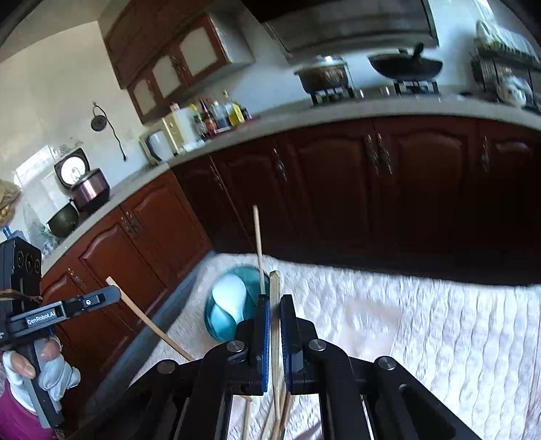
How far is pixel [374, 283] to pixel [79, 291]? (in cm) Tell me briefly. Going straight from pixel [374, 283] to pixel [79, 291] covers 131.4cm.
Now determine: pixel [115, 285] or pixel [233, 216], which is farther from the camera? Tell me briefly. Seen from the camera, of pixel [115, 285] and pixel [233, 216] the further one is pixel [233, 216].
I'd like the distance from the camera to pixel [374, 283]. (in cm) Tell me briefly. In this image, the depth of pixel [374, 283] is roughly 33.2cm.
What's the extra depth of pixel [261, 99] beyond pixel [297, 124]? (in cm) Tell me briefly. Along the optical axis, pixel [261, 99] is offset behind pixel [297, 124] by 57.8cm.
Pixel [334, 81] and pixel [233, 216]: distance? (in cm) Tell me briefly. From pixel [334, 81] to pixel [233, 216] it is 92.8cm.
